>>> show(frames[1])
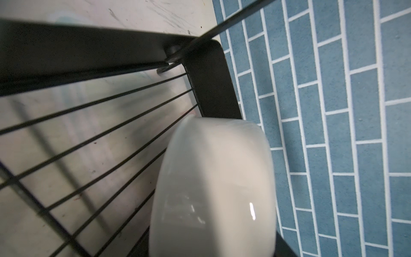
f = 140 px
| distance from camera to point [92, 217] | 9.7 cm |
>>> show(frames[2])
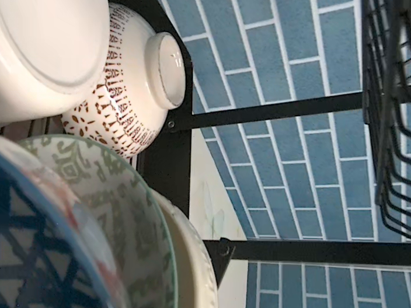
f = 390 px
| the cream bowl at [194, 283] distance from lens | 18.1 cm |
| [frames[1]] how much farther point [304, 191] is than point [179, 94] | 17.7 cm |
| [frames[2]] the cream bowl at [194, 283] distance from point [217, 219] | 46.2 cm |
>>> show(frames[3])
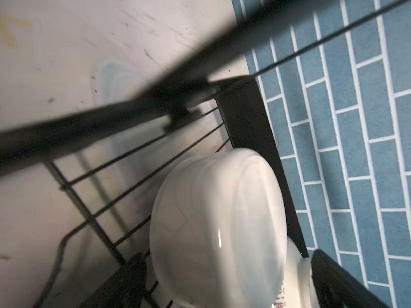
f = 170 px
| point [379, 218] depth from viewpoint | 29.1 cm |
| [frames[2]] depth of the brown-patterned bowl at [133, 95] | 23.5 cm |
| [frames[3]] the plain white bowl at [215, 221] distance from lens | 8.6 cm |
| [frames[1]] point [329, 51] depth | 27.2 cm |
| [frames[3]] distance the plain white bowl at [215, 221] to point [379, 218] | 39.6 cm |
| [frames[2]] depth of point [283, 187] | 72.9 cm |
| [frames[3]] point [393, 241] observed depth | 28.2 cm |
